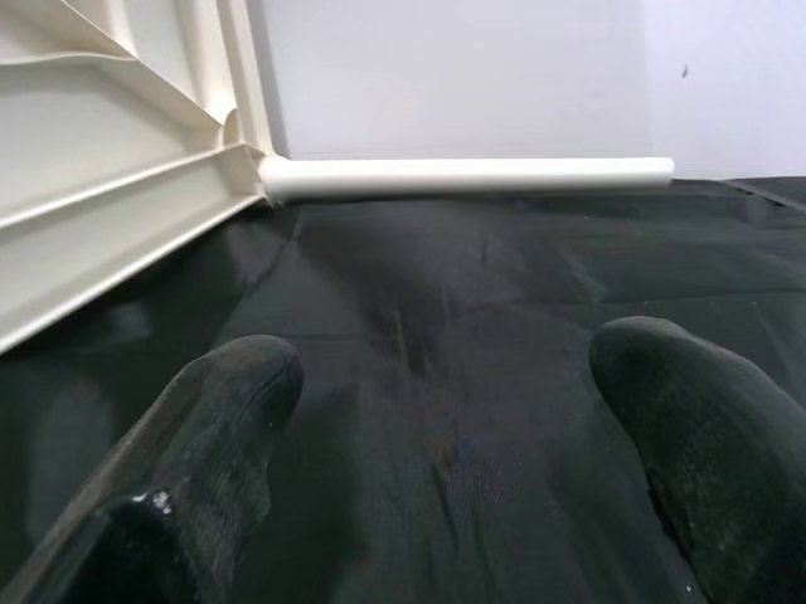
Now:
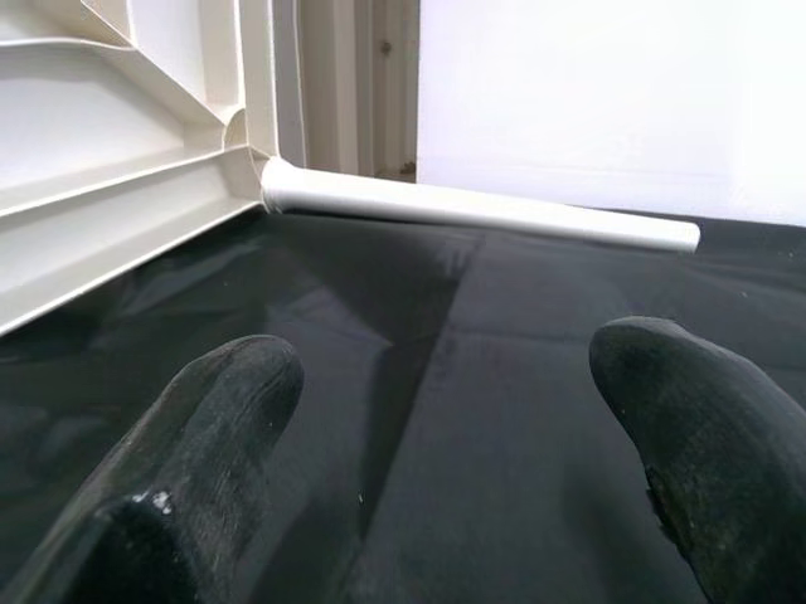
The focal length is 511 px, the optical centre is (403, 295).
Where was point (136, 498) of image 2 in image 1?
on the gripper
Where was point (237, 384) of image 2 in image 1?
on the gripper
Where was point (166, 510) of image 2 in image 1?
on the gripper
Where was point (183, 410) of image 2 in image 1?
on the gripper
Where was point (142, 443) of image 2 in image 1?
on the gripper
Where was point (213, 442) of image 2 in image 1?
on the gripper
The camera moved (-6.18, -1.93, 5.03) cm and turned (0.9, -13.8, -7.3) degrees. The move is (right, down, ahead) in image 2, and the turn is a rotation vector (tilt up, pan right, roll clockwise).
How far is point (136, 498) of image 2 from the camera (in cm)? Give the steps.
Match in image 1: it moves with the camera, so can't triangulate
Depth ~ 5.7 cm
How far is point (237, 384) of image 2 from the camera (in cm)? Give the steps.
Match in image 1: it moves with the camera, so can't triangulate
Depth ~ 7.6 cm
